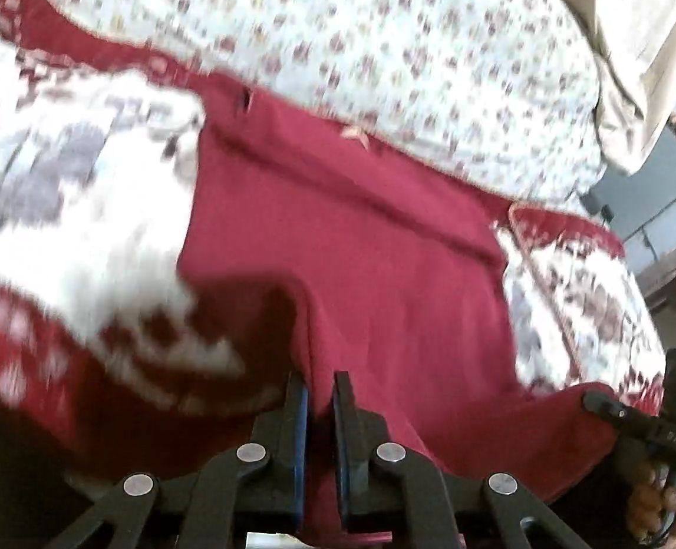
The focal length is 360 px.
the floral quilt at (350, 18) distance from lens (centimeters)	47.0
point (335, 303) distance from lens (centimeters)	26.8
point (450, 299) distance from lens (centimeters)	34.6
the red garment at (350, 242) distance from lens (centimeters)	31.4
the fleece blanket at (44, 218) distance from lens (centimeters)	16.4
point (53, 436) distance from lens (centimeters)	13.2
